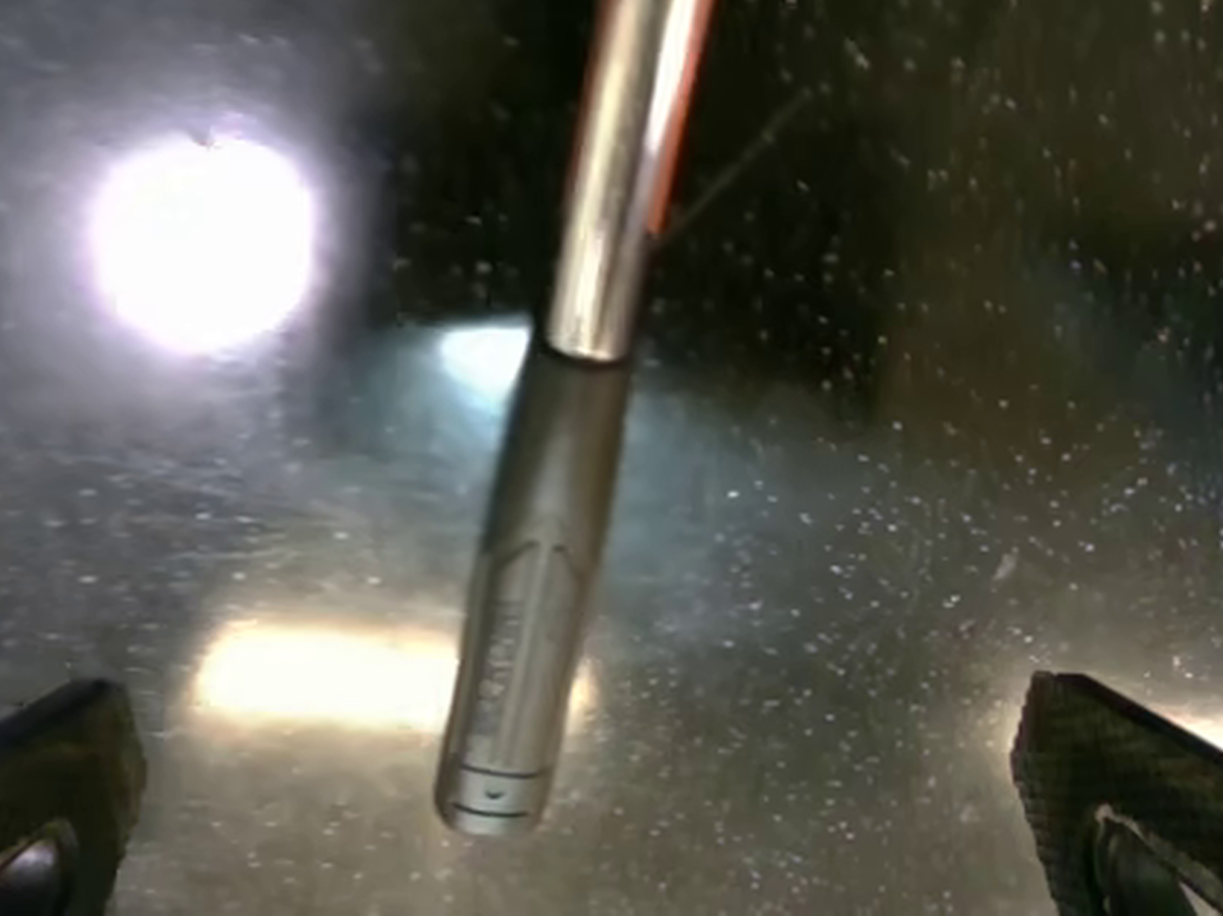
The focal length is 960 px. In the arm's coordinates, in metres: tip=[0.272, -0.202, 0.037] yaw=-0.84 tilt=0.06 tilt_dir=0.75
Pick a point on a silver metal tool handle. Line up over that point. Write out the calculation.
Silver metal tool handle: pixel (538, 450)
Going straight down, the gripper lands at: (584, 562)
Error right in the picture ≈ -0.006 m
Error up in the picture ≈ 0.014 m
Picture right, in the arm's axes = (cos(yaw), sin(yaw)) = (cos(-0.84), sin(-0.84)) = (0.667, -0.745)
Picture up, in the arm's axes = (-sin(yaw), cos(yaw)) = (0.745, 0.667)
Move = error right × picture right + error up × picture up = -0.006 × (0.667, -0.745) + 0.014 × (0.745, 0.667) = (0.006, 0.014) m
Target = tip + move = (0.272, -0.202) + (0.006, 0.014) = (0.278, -0.188) m
Distance to move = √(0.006² + 0.014²) = 0.015 m
Already lined up (within 0.02 m)? 0.015 < 0.02, so yes
